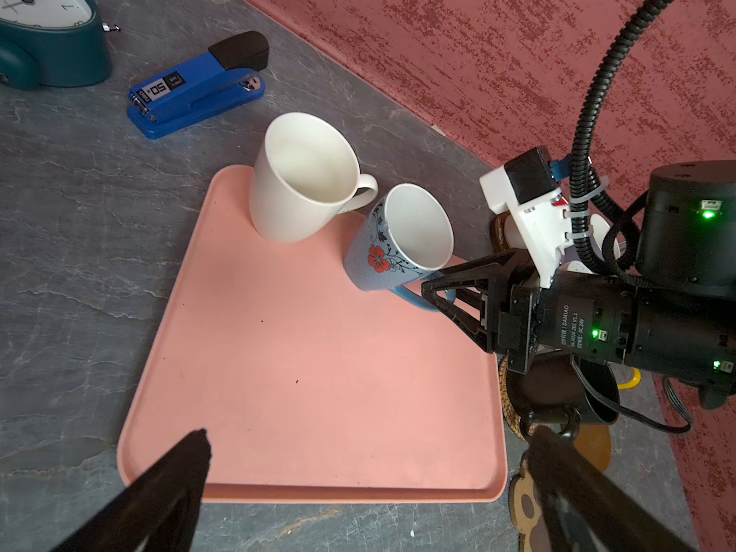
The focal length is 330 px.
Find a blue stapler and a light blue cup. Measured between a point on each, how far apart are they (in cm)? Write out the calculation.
Blue stapler: pixel (214, 82), depth ~ 31.8 cm
Light blue cup: pixel (374, 264), depth ~ 31.6 cm
Difference across the image ~ 22.8 cm
Depth difference = 31.8 - 31.6 = 0.2 cm
Distance = sqrt(difference across the image**2 + depth difference**2) = sqrt(22.8**2 + 0.2**2) = 22.8 cm
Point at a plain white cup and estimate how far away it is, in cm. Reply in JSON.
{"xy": [310, 178], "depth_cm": 31.8}
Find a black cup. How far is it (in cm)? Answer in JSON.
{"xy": [550, 398], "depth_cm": 38.6}
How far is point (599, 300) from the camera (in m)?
0.220
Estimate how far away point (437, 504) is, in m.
0.330
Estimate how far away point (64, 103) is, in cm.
27.7
